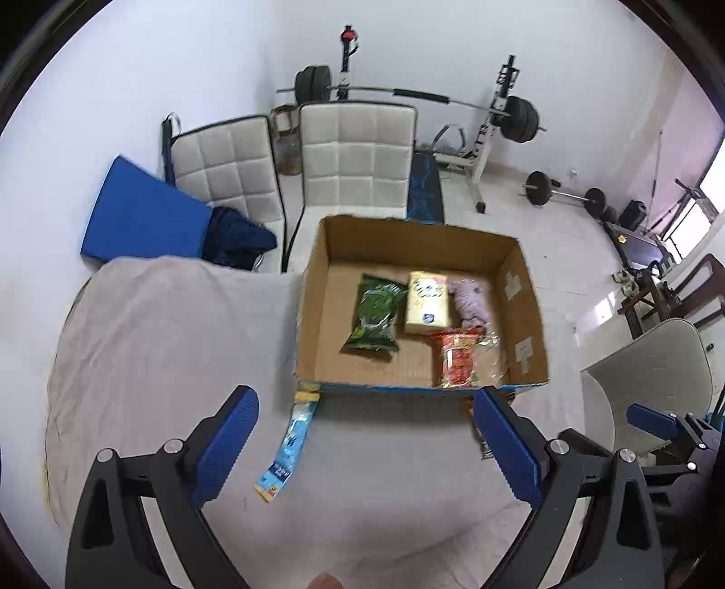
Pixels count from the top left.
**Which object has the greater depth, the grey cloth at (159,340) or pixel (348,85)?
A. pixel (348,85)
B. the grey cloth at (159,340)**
A. pixel (348,85)

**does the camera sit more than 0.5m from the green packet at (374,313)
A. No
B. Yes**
A. No

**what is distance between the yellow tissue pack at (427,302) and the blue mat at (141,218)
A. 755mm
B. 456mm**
A. 755mm

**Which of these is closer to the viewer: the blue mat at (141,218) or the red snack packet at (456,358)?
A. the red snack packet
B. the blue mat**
A. the red snack packet

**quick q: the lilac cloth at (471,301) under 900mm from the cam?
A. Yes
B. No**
A. Yes

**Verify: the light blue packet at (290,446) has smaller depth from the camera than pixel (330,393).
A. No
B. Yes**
B. Yes

